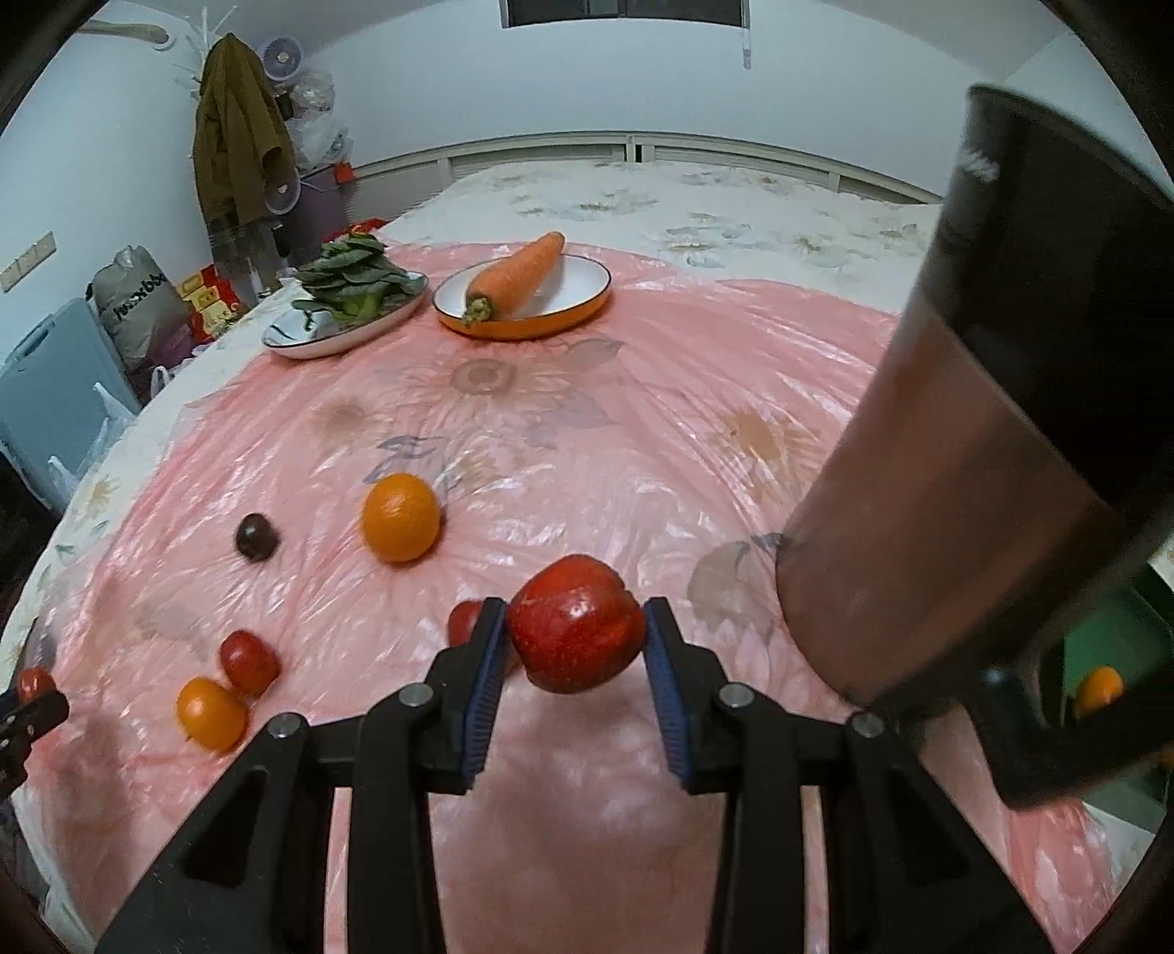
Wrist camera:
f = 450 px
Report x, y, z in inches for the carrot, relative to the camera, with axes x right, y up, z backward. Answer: (-2.2, 7.1, -14.0)
